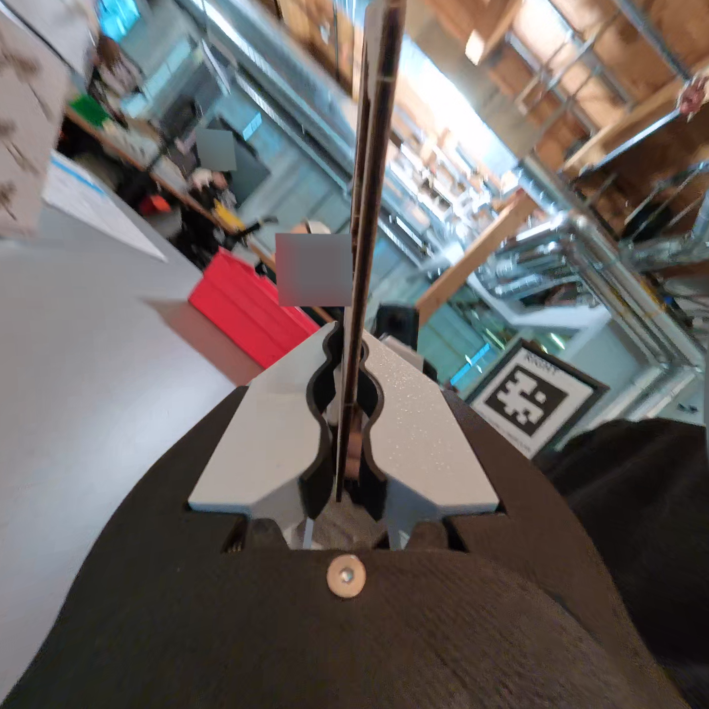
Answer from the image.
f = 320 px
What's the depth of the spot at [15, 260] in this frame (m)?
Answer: 0.28 m
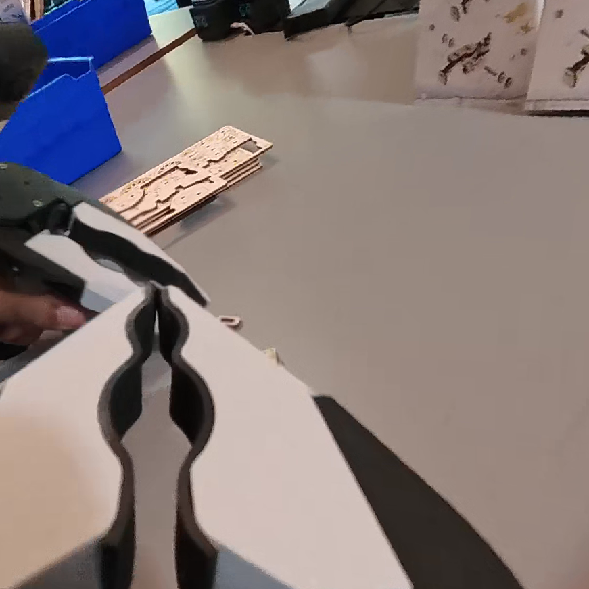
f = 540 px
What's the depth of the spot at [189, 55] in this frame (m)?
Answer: 0.85 m
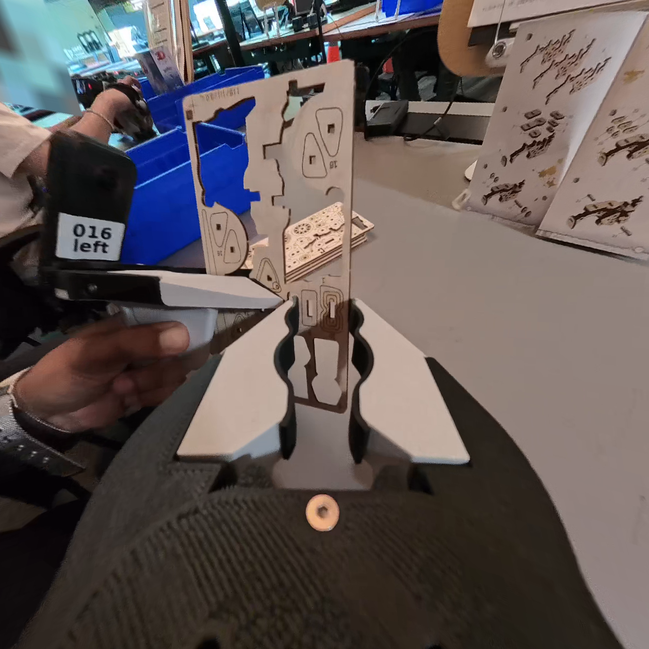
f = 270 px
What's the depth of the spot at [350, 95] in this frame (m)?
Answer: 0.11 m
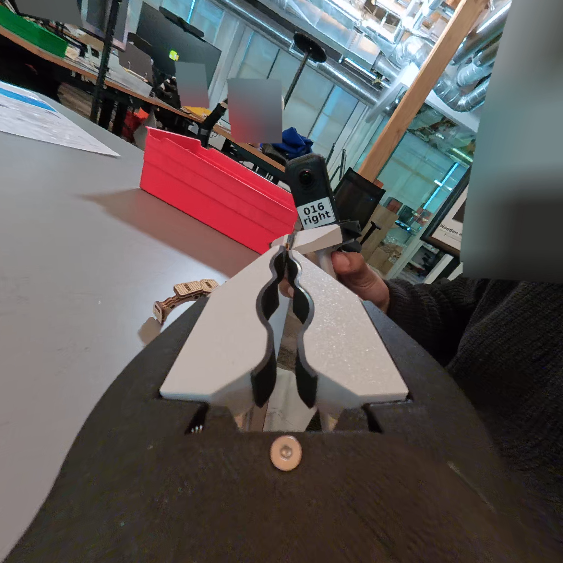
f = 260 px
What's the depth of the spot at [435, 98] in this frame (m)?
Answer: 3.43 m
